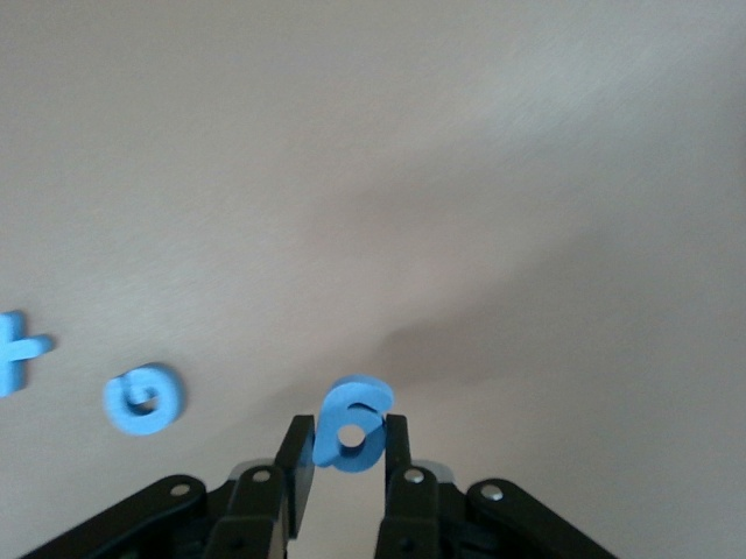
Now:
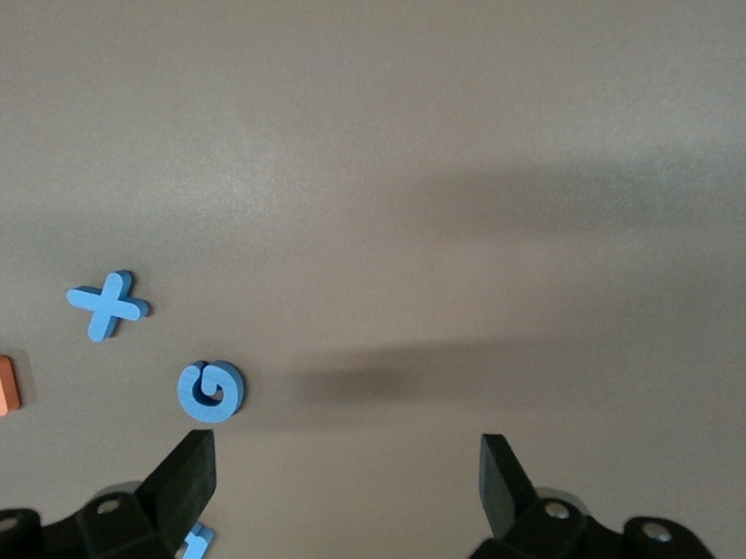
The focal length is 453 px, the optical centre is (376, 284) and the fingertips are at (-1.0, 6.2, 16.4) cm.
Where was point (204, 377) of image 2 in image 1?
[129, 387]
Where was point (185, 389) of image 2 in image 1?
[112, 404]
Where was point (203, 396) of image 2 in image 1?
[135, 406]
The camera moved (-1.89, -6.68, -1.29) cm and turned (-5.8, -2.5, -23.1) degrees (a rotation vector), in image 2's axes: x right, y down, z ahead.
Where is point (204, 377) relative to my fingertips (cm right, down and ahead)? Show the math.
Same point in image 1: (129, 387)
Lens distortion: small
Without the rotation = (129, 387) rotated by (5.8, 2.5, 23.1) degrees = (144, 242)
Parallax in y = 242 - 377 = -135 px
Pixels from centre = 242 - 284 = -42 px
Depth = (focal length * move down - pixels from centre * move ahead) / parallax = (453 * (-6.68) - (-42) * (-1.29)) / (-135) = (-3026.04 - 54.18) / (-135) = -3080.22 / (-135) = 22.8 cm
Right of the camera = (x - centre x) * depth / focal length = (204 - 376) * 22.8 / 453 = -8.7 cm
Down from the camera = (y - centre y) * depth / focal length = (377 - 284) * 22.8 / 453 = 4.7 cm
Offset = (right, down, depth) - fingertips = (-8.7, 4.7, 22.8) - (-1.0, 6.2, 16.4) = (-7.7, -1.5, 6.4) cm
Would the fingertips close on that exact spot? no
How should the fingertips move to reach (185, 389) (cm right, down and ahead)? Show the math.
Same point in image 1: (112, 404)
Lens distortion: small
Without the rotation = (112, 404) rotated by (5.8, 2.5, 23.1) degrees = (124, 250)
Parallax in y = 250 - 389 = -139 px
Pixels from centre = 250 - 284 = -34 px
Depth = (focal length * move down - pixels from centre * move ahead) / parallax = (453 * (-6.68) - (-34) * (-1.29)) / (-139) = (-3026.04 - 43.86) / (-139) = -3069.9 / (-139) = 22.1 cm
Right of the camera = (x - centre x) * depth / focal length = (185 - 376) * 22.1 / 453 = -9.3 cm
Down from the camera = (y - centre y) * depth / focal length = (389 - 284) * 22.1 / 453 = 5.1 cm
Offset = (right, down, depth) - fingertips = (-9.3, 5.1, 22.1) - (-1.0, 6.2, 16.4) = (-8.3, -1.1, 5.7) cm
Would the fingertips close on that exact spot? no
